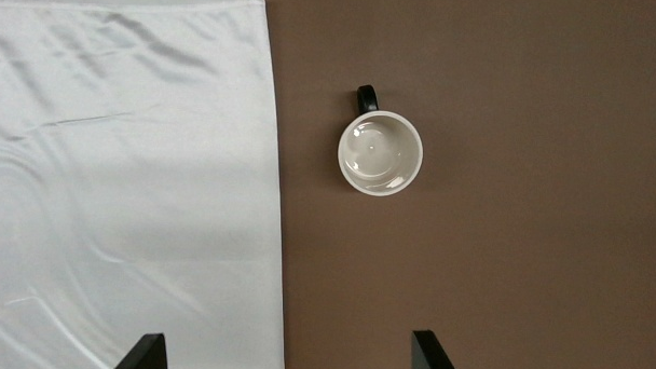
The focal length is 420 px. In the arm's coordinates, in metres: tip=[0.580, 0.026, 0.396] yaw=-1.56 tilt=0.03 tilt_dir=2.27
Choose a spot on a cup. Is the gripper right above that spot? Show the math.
Cup: pixel (381, 147)
Going straight down, the gripper lands at: (314, 189)
Gap right in the picture ≈ 0.089 m
Gap up in the picture ≈ 0.055 m
Picture right, in the arm's axes = (cos(yaw), sin(yaw)) = (cos(-1.56), sin(-1.56)) = (0.011, -1.000)
Picture up, in the arm's axes = (-sin(yaw), cos(yaw)) = (1.000, 0.011)
Move = gap right · picture right + gap up · picture up = 0.089 · (0.011, -1.000) + 0.055 · (1.000, 0.011) = (0.056, -0.088) m
Goal = tip + move = (0.580, 0.026) + (0.056, -0.088) = (0.636, -0.062) m
Distance to move = √(0.056² + (-0.088)²) = 0.104 m
Lined up (within 0.02 m)? 0.104 ≥ 0.02, so no
